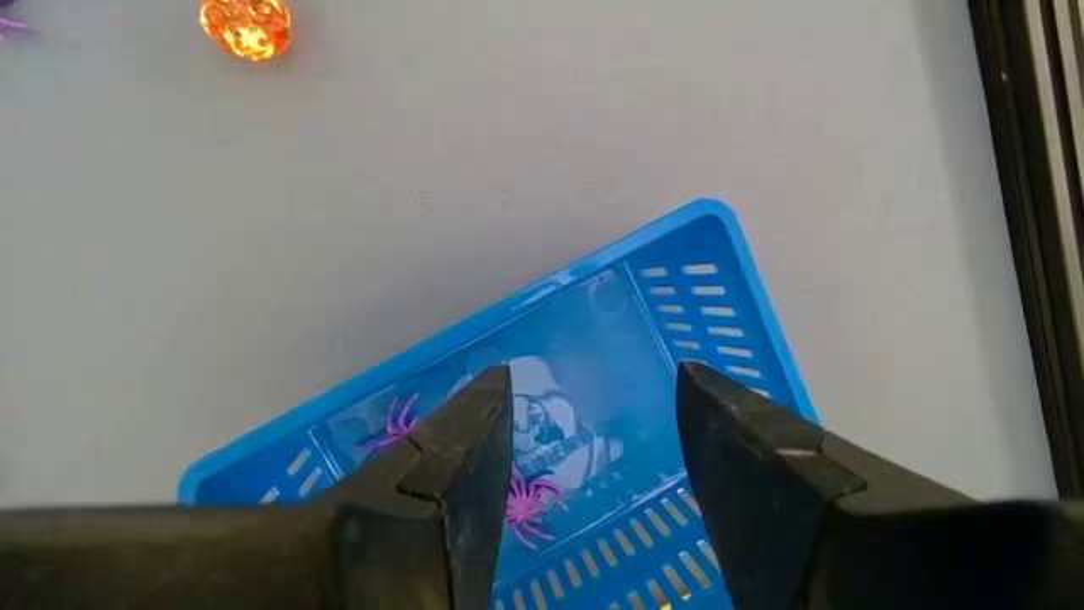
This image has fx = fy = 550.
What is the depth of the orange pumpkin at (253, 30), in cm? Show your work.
True size ≈ 2.3 cm
Edge pixels: (205, 30), (288, 30)
Size in pixels = 288 - 205 = 83 px
Depth = focal length · true size / size in pixels = 550 · 2.3 / 83 = 15.2 cm
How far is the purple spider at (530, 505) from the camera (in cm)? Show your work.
True size ≈ 2.2 cm
Edge pixels: (518, 537), (540, 481)
Size in pixels = √((540 - 518)² + (537 - 481)²) = 60 px
Depth = focal length · true size / size in pixels = 550 · 2.2 / 60 = 20.2 cm
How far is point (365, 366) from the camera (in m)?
0.185
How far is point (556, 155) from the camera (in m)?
0.190
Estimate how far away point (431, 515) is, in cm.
5.6
